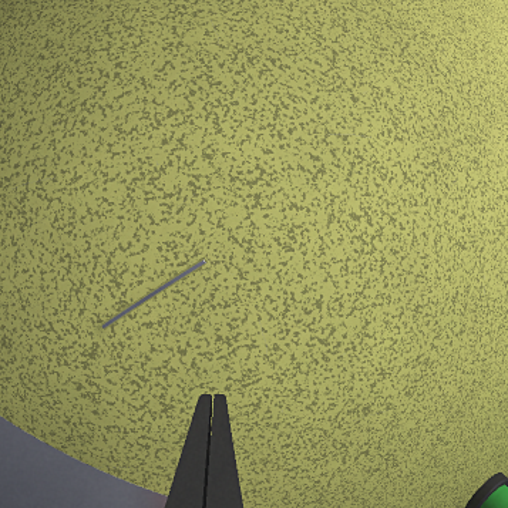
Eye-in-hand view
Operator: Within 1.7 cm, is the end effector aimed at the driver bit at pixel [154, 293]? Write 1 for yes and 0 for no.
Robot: 0
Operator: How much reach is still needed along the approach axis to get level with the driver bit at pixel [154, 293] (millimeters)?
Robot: 73 mm
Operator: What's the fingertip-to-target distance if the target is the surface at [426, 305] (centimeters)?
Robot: 18.5 cm
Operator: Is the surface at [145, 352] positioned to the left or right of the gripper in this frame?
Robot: Left
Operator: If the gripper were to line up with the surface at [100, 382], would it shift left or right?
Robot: Left
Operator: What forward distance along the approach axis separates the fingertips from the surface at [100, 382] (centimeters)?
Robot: 4.3 cm
